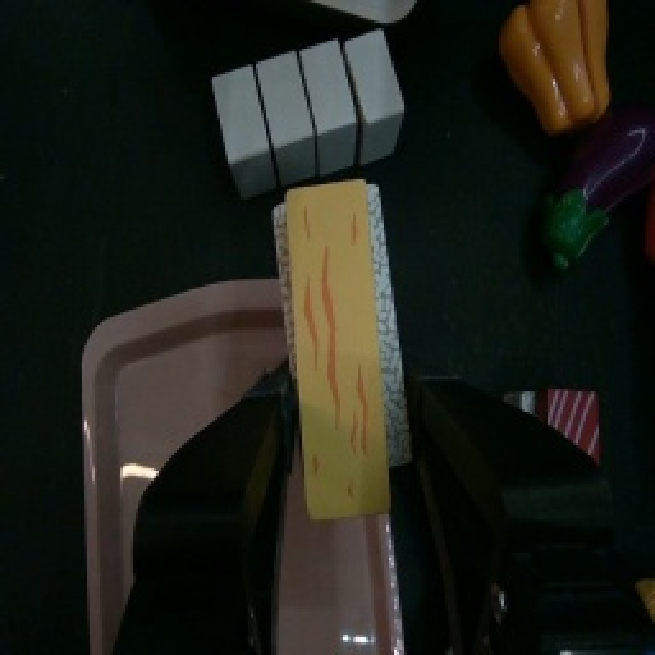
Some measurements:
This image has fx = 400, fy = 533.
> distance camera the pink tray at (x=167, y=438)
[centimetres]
19.9
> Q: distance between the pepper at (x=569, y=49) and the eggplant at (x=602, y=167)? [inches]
1.9
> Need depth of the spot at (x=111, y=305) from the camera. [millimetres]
207
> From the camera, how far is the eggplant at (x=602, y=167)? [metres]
0.202
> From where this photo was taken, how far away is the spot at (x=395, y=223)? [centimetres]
22.3
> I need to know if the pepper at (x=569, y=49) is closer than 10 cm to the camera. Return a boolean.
false
